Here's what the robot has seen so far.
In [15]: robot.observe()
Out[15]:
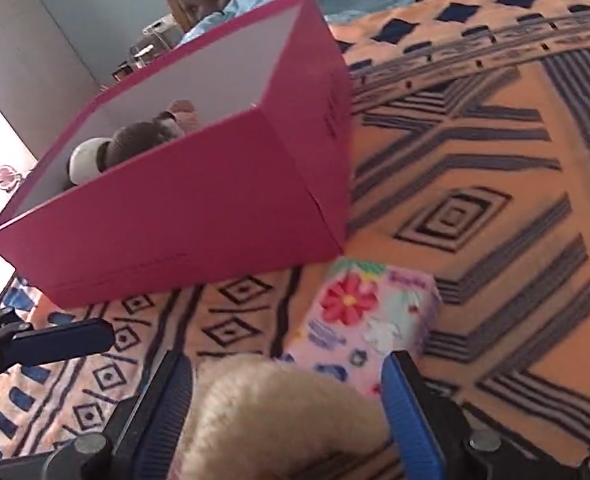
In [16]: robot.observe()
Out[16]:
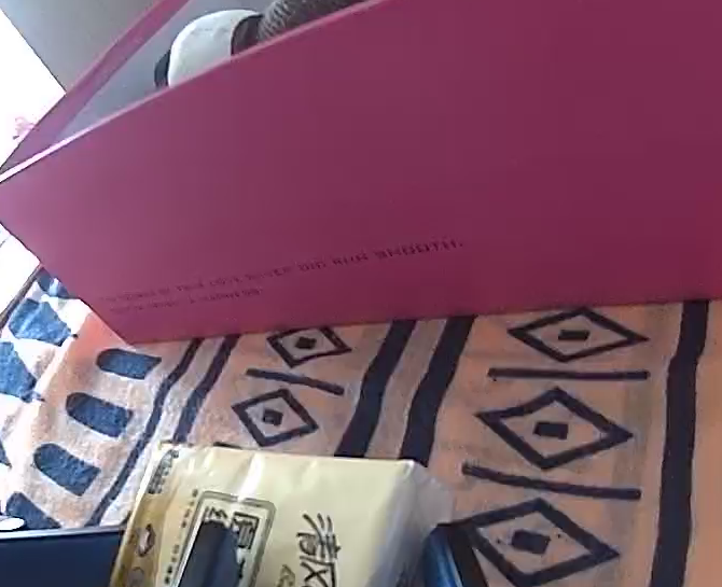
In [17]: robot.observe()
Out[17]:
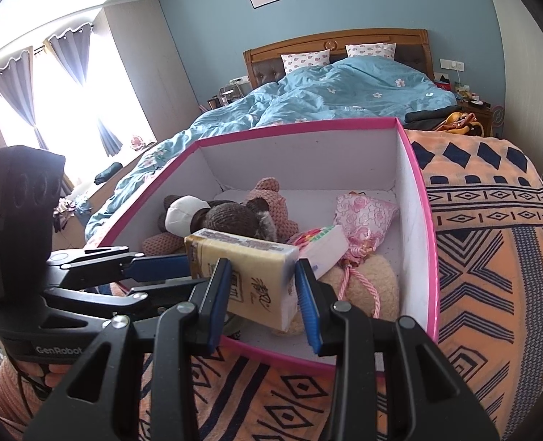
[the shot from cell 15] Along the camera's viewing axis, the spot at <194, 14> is 213.6 centimeters out.
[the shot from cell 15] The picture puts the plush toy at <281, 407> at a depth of 14.1 centimeters.
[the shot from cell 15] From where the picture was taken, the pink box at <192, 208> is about 23.4 centimeters away.
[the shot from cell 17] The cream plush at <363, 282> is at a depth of 15.6 centimeters.
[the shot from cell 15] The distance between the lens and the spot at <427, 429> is 7.9 centimeters.
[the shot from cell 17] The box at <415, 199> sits 14.6 centimeters from the camera.
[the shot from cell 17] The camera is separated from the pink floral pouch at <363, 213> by 21.9 centimeters.
